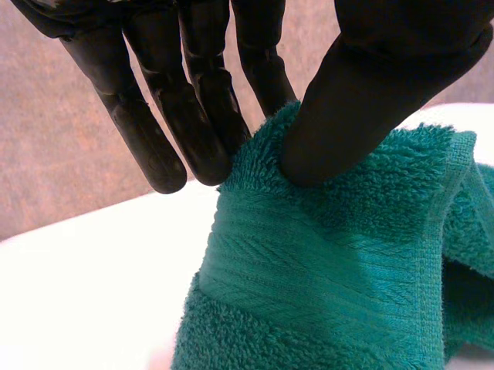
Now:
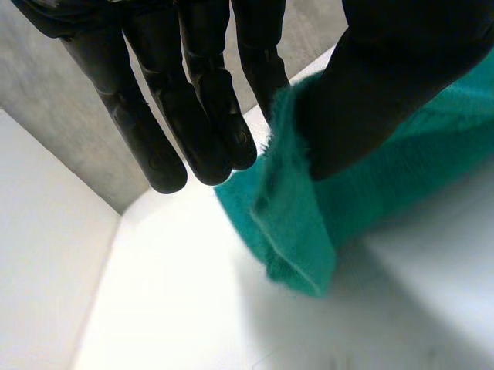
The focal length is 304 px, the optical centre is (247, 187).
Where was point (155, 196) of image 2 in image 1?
[32, 242]
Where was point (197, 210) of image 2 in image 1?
[56, 281]
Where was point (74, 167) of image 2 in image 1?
out of view
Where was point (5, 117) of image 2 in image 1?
out of view
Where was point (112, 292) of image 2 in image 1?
out of view
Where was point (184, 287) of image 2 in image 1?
out of view
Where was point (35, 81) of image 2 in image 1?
out of view
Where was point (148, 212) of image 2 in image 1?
[13, 259]
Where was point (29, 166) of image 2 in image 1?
out of view
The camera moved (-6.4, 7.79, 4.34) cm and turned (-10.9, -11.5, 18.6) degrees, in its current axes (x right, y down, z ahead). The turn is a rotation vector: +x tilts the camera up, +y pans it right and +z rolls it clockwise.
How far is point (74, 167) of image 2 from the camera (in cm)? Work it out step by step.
Same point in image 1: out of view, so can't triangulate
Depth ≈ 64.2 cm
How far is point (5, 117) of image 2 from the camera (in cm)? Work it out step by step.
Same point in image 1: out of view, so can't triangulate
Depth ≈ 56.6 cm
